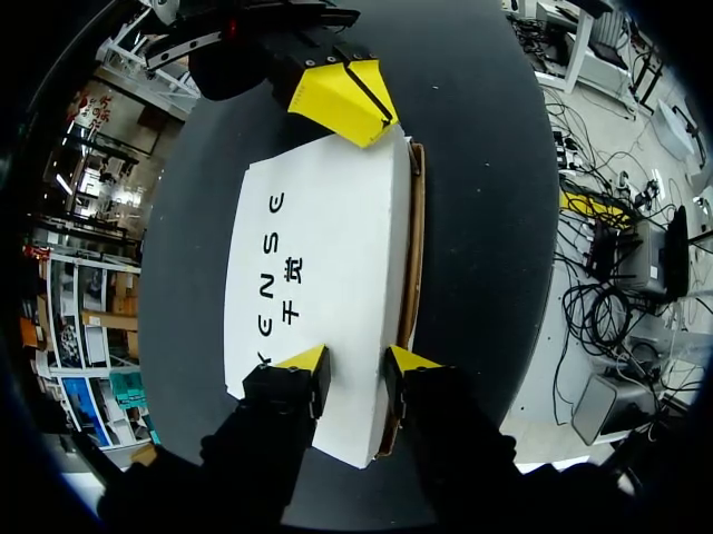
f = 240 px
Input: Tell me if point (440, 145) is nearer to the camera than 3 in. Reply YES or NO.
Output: NO.
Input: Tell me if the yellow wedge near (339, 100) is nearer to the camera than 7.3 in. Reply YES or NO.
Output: YES.
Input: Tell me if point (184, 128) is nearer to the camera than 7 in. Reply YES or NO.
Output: NO.
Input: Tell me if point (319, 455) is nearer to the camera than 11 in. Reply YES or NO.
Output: YES.
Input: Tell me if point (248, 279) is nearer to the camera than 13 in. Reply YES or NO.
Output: YES.
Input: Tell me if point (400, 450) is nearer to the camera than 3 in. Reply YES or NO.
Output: NO.
